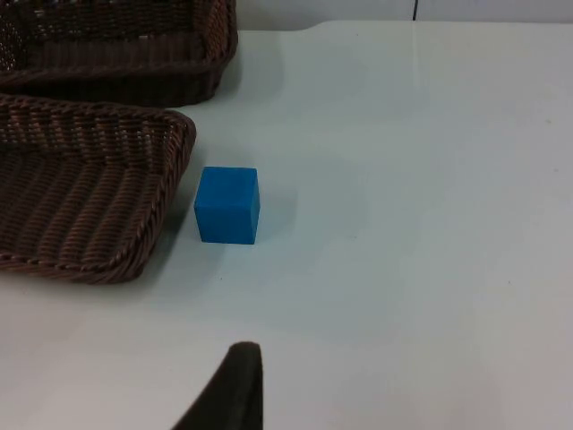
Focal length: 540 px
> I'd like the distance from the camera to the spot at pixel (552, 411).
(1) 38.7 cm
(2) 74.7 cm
(1)
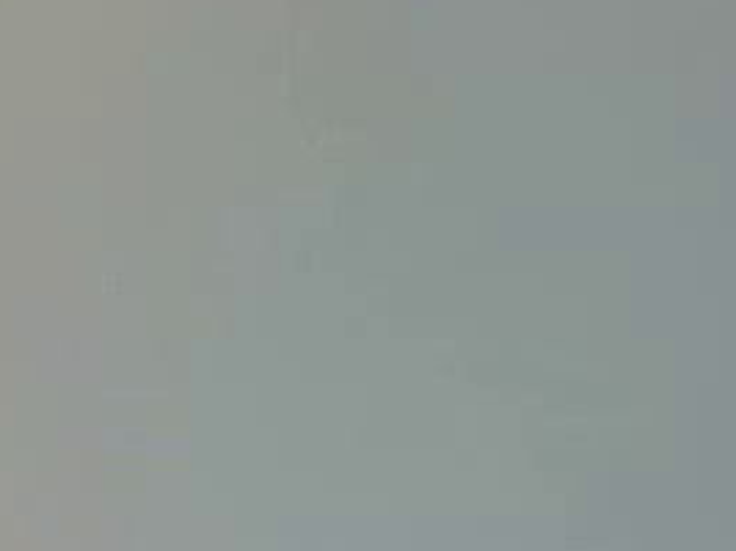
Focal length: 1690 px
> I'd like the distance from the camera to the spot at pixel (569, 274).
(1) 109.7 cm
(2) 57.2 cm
(2)
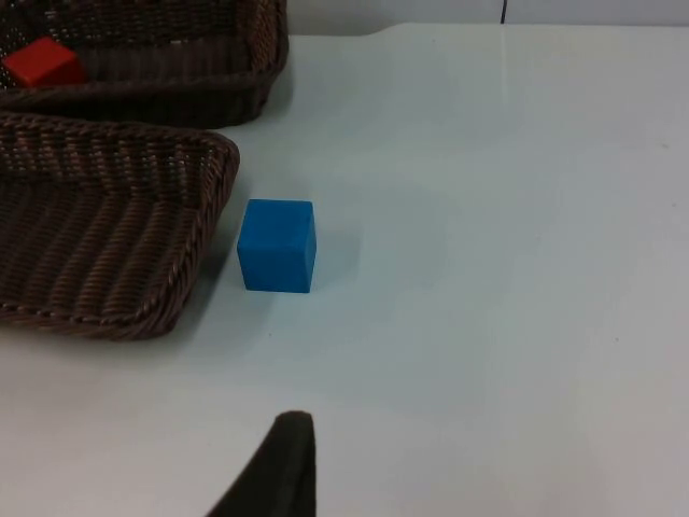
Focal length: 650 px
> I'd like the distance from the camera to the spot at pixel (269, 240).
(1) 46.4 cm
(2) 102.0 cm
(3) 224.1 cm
(1)
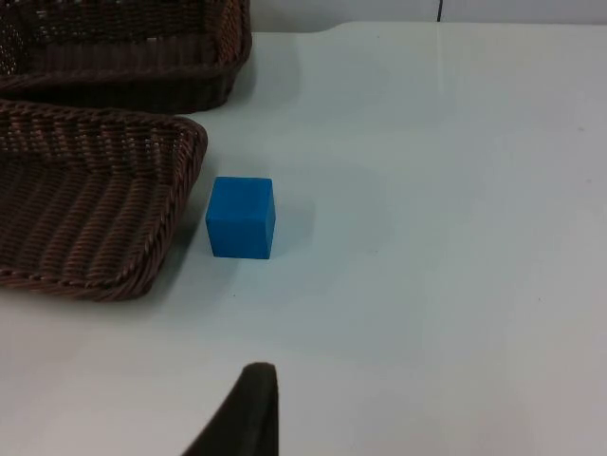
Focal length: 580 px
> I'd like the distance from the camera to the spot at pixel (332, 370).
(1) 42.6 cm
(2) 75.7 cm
(1)
